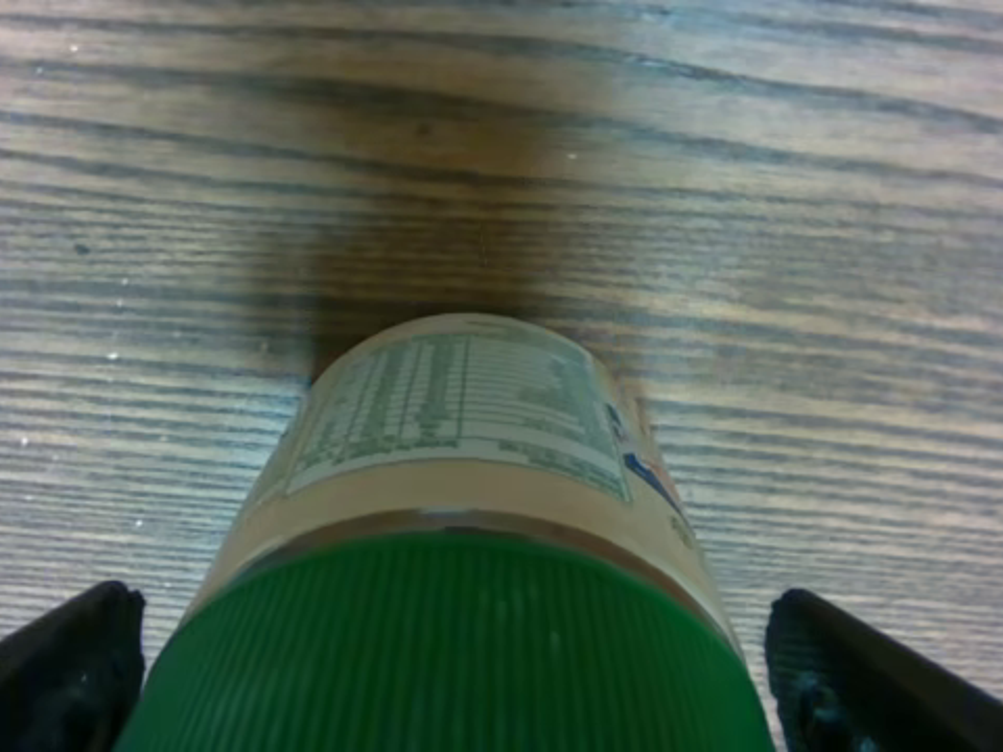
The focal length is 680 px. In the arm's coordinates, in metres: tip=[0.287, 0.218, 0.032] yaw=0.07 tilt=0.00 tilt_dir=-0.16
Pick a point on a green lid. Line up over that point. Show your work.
Green lid: at (421, 640)
Spot straight below the gripper: (471, 469)
Error right in the image ≈ -0.004 m
Error up in the image ≈ 0.027 m (as if seen from straight overhead; perspective puts the point's pixel below the landing spot)
Image right, in the arm's axes = (cos(yaw), sin(yaw)) = (cos(0.07), sin(0.07)) = (0.998, 0.070)
Image up, in the arm's axes = (-sin(yaw), cos(yaw)) = (-0.070, 0.998)
Move = error right × image right + error up × image up = -0.004 × (0.998, 0.070) + 0.027 × (-0.070, 0.998) = (-0.006, 0.027) m
New position = tip + move = (0.287, 0.218) + (-0.006, 0.027) = (0.281, 0.245) m
Distance to move = √((-0.006)² + 0.027²) = 0.028 m
Lined up already (within 0.02 m)? 0.028 ≥ 0.02, so no
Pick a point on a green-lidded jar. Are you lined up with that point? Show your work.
Green-lidded jar: at (458, 602)
Spot straight below the gripper: (471, 469)
Error right in the image ≈ -0.001 m
Error up in the image ≈ 0.028 m (as if seen from straight overhead; perspective puts the point's pixel below the landing spot)
Image right, in the arm's axes = (cos(yaw), sin(yaw)) = (cos(0.07), sin(0.07)) = (0.998, 0.070)
Image up, in the arm's axes = (-sin(yaw), cos(yaw)) = (-0.070, 0.998)
Move = error right × image right + error up × image up = -0.001 × (0.998, 0.070) + 0.028 × (-0.070, 0.998) = (-0.003, 0.028) m
New position = tip + move = (0.287, 0.218) + (-0.003, 0.028) = (0.284, 0.246) m
Distance to move = √((-0.003)² + 0.028²) = 0.028 m
Lined up (within 0.02 m)? 0.028 ≥ 0.02, so no
